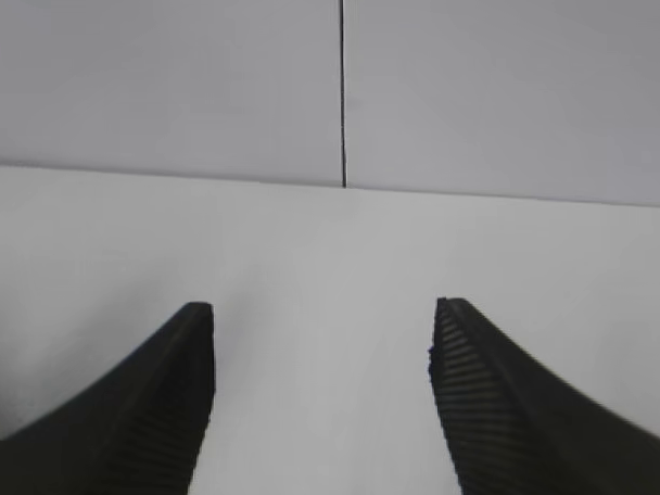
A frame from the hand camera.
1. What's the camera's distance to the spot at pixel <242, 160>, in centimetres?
53 cm
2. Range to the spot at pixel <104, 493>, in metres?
0.07 m
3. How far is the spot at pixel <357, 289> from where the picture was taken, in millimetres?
421 mm
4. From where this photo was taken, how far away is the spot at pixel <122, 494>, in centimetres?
7 cm
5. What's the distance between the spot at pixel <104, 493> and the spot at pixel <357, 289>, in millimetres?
359 mm
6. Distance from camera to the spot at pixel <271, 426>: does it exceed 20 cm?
yes
